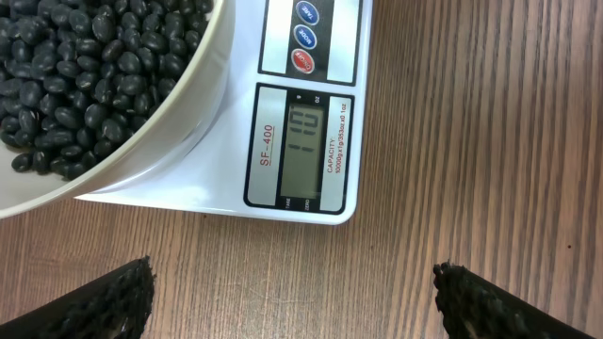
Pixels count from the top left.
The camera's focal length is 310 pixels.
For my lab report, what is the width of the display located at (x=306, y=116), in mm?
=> 20 millimetres
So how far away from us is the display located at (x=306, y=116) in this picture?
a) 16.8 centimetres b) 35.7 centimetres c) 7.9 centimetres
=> a
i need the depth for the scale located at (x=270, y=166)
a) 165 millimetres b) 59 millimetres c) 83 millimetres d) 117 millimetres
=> a
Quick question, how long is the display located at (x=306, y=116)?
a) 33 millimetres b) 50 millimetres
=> b
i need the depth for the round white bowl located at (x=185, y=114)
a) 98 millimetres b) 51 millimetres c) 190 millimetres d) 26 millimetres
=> a
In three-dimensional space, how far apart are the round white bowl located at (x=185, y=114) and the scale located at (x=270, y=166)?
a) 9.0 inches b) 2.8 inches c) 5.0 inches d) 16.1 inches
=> b
